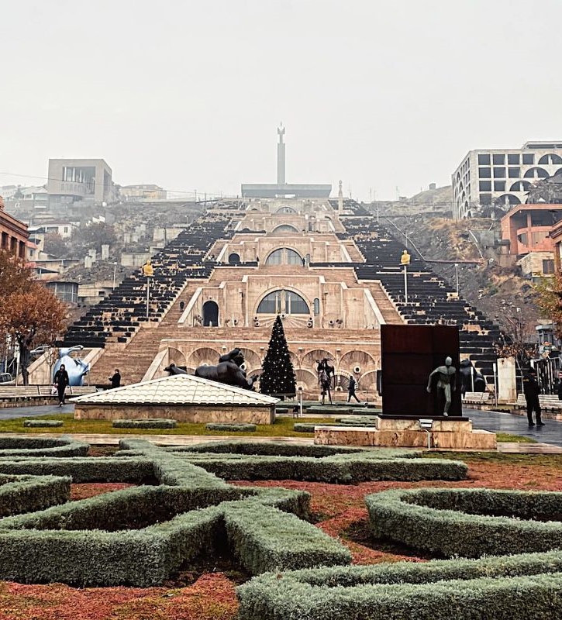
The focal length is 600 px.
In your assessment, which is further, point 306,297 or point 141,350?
point 306,297

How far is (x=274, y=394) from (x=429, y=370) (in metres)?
10.5

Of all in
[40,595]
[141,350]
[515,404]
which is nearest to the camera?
[40,595]

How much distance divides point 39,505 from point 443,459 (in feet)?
17.3

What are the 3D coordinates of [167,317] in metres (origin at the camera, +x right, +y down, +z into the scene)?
(-8.32, 0.54, 44.34)

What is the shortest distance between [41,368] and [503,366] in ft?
79.2

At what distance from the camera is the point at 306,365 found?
114ft

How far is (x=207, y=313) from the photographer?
53.0 m

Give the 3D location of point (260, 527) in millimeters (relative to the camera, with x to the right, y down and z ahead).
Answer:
(-150, 1559, 4324)

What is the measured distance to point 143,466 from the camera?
7.75 m

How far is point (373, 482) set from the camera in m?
8.16

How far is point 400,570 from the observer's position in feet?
11.1

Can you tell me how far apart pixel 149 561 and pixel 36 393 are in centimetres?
2629

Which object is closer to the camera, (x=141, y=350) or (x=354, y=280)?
(x=141, y=350)

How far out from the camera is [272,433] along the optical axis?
13.3 meters

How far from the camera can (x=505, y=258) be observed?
234 feet

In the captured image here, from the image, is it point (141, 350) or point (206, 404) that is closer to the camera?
point (206, 404)

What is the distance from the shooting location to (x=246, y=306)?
53.2 meters

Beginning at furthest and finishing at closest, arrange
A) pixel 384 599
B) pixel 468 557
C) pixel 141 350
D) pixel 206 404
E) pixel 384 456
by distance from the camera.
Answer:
1. pixel 141 350
2. pixel 206 404
3. pixel 384 456
4. pixel 468 557
5. pixel 384 599

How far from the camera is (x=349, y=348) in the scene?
34.2m

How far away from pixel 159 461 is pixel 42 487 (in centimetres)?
185

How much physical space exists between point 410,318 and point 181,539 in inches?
1485

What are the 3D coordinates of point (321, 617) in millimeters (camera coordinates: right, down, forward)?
(186, 1419, 2783)
